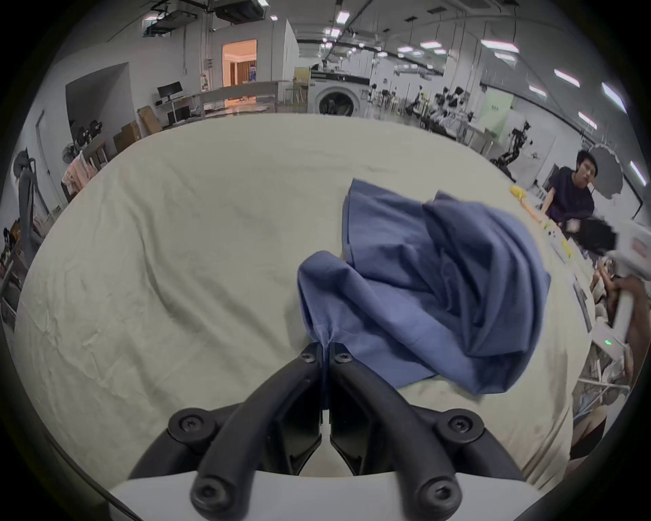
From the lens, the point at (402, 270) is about 7 inches away.
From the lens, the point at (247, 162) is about 11 inches away.
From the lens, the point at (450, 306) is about 7 inches away.
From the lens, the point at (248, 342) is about 5 inches away.
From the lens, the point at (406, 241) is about 7 inches away.
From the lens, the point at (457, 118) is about 119 inches away.
